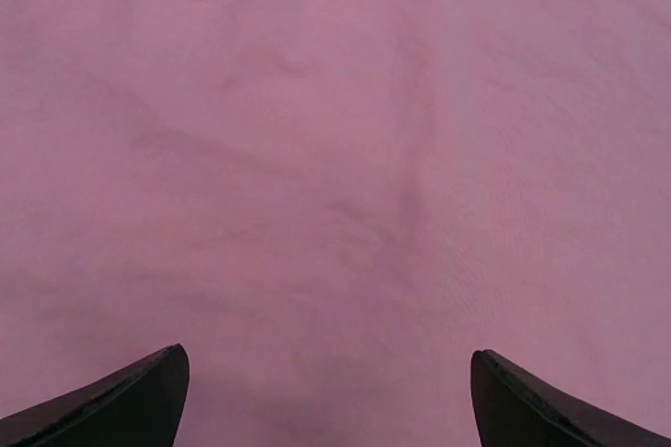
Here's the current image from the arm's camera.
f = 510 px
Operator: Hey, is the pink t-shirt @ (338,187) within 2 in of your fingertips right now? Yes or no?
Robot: No
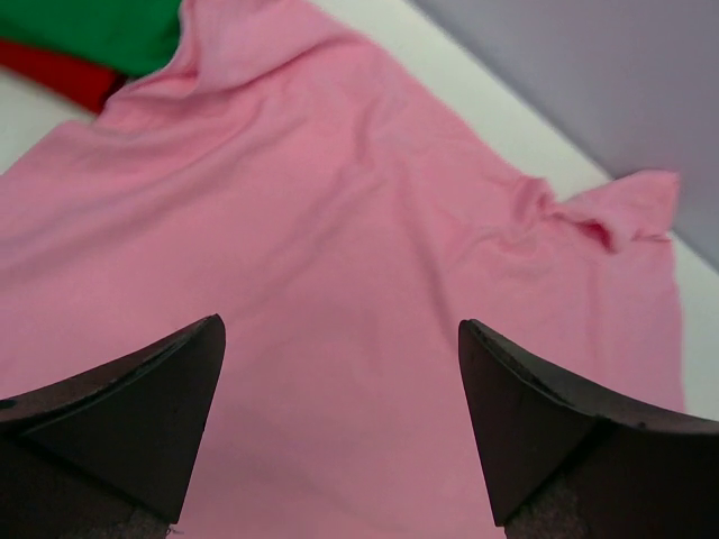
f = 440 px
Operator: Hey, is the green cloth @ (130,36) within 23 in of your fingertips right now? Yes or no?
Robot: Yes
